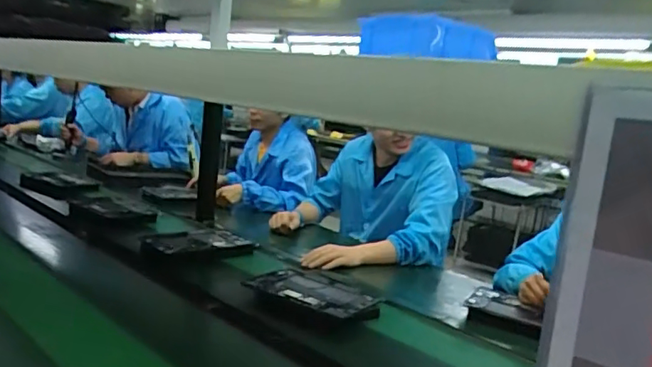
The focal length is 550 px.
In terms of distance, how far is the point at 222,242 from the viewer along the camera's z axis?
151.0cm

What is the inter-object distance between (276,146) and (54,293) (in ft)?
4.058

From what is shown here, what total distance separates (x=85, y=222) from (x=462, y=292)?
992 mm

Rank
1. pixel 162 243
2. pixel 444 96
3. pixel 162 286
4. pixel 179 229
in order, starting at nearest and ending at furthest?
pixel 444 96 < pixel 162 286 < pixel 162 243 < pixel 179 229

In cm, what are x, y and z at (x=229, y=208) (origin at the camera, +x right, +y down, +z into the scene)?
(-34.8, 9.1, 199.1)

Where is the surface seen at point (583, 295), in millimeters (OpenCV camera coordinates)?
(147, 64, 315)

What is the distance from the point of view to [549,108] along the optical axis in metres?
0.330

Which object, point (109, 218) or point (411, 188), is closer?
point (109, 218)

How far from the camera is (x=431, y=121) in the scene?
0.396m

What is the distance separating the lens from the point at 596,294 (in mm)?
311

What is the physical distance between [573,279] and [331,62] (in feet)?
0.793

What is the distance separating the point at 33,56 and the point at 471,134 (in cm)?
61.4

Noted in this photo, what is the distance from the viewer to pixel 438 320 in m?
1.213

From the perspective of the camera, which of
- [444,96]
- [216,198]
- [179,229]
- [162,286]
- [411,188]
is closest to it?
[444,96]

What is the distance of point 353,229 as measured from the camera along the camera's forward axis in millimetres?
2025

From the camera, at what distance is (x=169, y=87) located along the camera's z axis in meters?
0.579

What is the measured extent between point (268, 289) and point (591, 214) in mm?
979

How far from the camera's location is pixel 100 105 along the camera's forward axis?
2.140 meters

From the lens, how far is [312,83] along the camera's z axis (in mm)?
464

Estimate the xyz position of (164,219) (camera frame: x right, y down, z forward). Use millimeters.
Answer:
(-485, 108, 1651)

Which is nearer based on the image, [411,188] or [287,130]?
[411,188]

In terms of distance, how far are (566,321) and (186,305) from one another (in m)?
0.964

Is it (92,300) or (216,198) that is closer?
(92,300)
